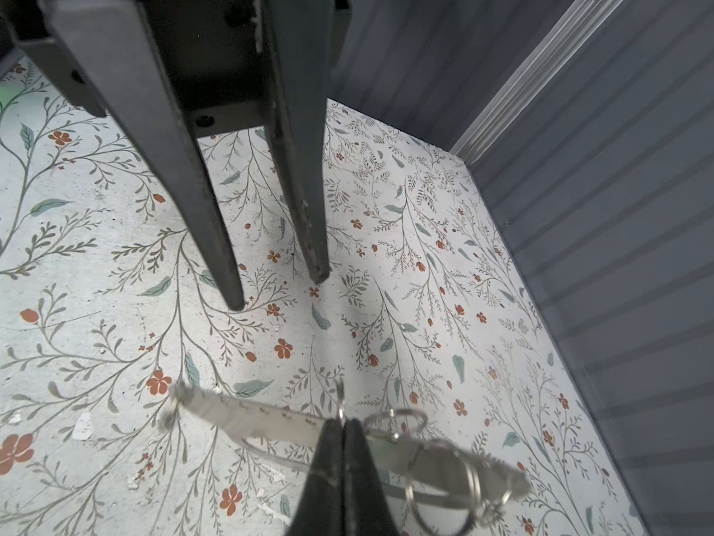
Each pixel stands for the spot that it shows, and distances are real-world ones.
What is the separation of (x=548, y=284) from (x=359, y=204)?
14.72 inches

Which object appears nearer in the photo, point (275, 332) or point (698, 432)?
point (275, 332)

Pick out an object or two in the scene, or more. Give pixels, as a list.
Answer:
- clear strip [252, 416]

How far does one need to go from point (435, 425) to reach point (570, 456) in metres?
0.200

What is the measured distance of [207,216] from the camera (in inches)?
3.37

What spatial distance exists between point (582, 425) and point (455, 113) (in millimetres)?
578

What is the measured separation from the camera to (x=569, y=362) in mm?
521

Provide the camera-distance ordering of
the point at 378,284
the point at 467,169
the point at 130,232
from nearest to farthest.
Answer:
the point at 130,232, the point at 378,284, the point at 467,169

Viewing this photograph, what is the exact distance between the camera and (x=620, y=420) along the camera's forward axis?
1.499 feet

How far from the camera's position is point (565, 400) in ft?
1.452

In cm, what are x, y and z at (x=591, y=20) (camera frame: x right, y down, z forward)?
(41.1, -40.7, 55.5)

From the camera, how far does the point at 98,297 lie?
22.6 cm

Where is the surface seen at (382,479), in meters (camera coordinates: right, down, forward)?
(0.020, 0.159, 0.258)

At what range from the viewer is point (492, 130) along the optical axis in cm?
70.3

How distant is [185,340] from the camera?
0.241 m

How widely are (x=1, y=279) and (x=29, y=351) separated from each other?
0.055 metres

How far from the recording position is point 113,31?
0.227ft

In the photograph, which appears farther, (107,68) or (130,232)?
(130,232)
